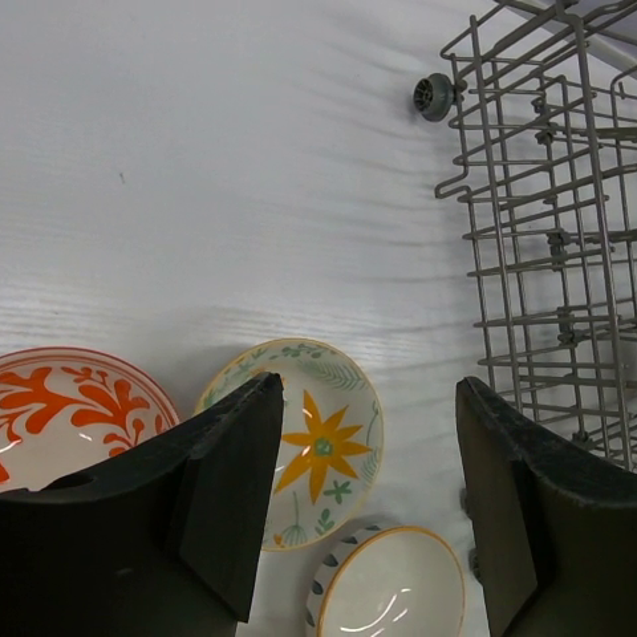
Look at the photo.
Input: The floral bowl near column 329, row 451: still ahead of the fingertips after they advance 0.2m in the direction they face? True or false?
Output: false
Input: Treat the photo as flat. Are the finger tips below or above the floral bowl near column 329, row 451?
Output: above
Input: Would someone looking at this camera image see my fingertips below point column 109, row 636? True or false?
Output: false
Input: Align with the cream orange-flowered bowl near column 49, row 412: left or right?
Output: left
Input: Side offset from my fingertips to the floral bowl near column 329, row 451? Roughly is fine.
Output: left: 0.03m
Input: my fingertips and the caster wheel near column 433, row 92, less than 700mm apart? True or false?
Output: true
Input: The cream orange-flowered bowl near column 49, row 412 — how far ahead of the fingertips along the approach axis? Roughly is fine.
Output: 0.05m
